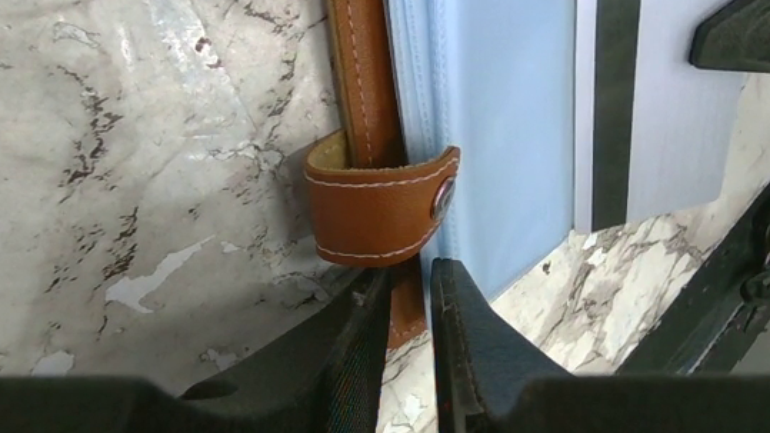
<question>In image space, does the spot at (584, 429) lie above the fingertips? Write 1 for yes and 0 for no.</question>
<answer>0.</answer>
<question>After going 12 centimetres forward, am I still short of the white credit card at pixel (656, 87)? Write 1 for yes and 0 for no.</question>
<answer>0</answer>
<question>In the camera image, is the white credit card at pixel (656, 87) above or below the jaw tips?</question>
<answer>Above.</answer>
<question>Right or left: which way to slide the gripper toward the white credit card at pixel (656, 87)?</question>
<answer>Right.</answer>
